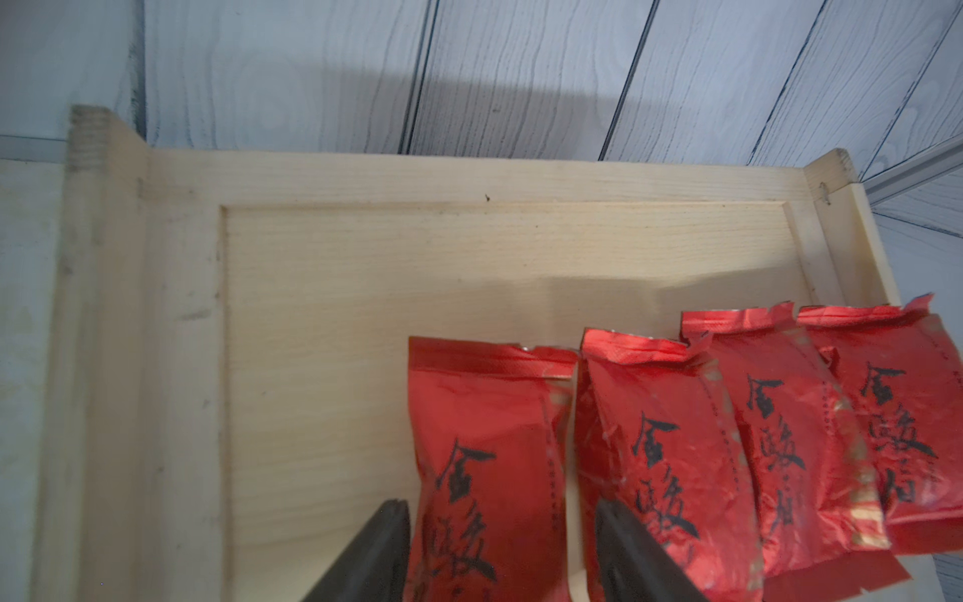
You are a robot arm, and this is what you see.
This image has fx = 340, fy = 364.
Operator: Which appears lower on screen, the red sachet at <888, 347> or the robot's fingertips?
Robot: the robot's fingertips
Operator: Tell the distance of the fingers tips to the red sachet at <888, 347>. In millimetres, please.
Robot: 171 millimeters
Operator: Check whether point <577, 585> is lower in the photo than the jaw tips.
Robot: yes
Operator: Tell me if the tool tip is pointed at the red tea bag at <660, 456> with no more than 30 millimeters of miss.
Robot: no
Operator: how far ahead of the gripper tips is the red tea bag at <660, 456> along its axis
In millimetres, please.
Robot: 12 millimeters
